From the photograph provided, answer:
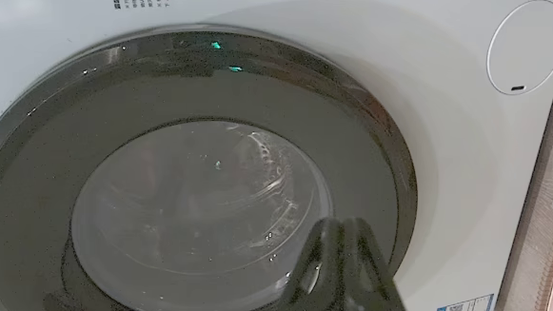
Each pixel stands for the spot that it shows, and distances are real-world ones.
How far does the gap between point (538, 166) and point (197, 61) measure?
51.5cm

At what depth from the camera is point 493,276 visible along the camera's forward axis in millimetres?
721

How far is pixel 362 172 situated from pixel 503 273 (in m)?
0.37

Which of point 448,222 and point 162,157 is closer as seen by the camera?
point 162,157

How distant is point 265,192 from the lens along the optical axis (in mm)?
595

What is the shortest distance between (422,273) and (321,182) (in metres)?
0.25

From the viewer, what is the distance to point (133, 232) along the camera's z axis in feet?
1.92

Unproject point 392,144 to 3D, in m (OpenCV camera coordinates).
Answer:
(0.130, -0.013, 0.516)

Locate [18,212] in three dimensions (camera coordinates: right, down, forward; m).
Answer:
(-0.255, 0.057, 0.497)

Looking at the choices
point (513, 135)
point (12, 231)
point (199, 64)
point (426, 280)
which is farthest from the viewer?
point (426, 280)

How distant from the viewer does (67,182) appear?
0.50 meters

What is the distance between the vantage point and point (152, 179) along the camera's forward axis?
553 millimetres

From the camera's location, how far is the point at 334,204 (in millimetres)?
562

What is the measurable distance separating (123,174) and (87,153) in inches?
2.51

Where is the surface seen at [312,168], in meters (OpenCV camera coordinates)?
(0.043, 0.016, 0.552)

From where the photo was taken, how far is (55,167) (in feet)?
1.58

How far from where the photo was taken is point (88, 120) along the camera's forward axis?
1.496 feet

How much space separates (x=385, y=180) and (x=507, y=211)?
246 millimetres

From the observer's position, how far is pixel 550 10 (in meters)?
0.51

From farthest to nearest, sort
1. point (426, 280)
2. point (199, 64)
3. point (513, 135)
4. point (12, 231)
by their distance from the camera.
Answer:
point (426, 280), point (513, 135), point (12, 231), point (199, 64)

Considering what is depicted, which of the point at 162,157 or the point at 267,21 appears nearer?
the point at 267,21

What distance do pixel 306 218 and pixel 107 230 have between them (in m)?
0.24
